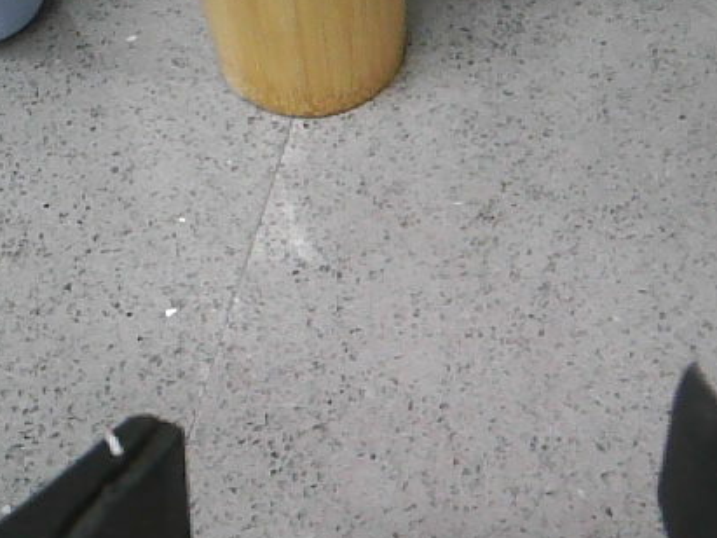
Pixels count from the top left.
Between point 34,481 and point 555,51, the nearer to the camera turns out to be point 34,481.
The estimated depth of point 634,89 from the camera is 34.8 cm.
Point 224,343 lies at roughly 30.4 cm from the camera.
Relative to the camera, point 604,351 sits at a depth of 29.4 cm.
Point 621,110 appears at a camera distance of 34.3 cm.
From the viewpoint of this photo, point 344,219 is 32.5 cm away.
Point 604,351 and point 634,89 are 11.9 cm apart.
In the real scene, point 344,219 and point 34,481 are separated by 13.6 cm, point to point.
